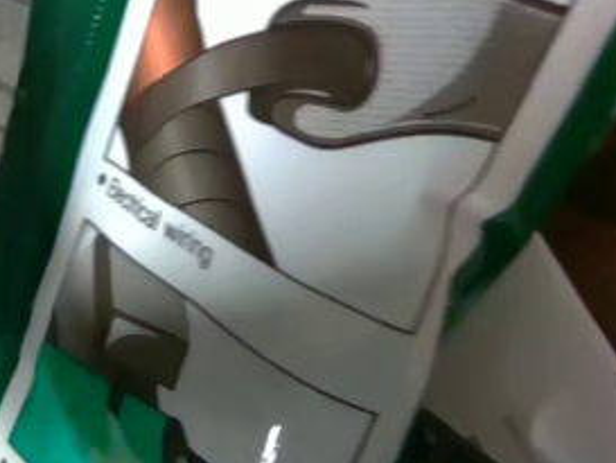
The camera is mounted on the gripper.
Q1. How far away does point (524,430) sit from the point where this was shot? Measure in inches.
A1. 4.1 in.

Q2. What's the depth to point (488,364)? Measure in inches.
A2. 4.2 in.

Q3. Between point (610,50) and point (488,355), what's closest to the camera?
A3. Point (610,50).

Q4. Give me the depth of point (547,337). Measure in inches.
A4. 4.1 in.

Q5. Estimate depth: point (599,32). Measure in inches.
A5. 3.1 in.

